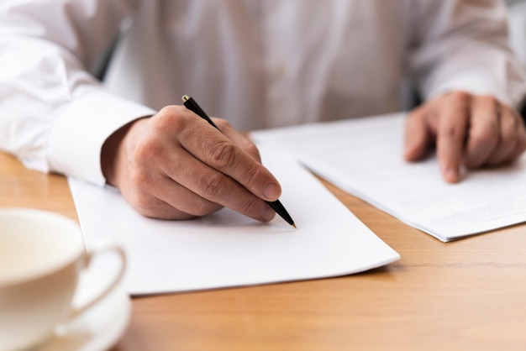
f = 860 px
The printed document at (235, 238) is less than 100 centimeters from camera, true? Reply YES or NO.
YES
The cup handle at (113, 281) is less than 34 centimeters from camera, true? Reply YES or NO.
NO
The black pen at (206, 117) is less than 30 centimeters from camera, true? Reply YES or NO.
NO
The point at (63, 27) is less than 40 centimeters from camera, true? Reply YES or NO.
NO
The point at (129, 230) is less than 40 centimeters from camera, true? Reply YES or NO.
NO
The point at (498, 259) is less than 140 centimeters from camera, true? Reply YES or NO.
YES
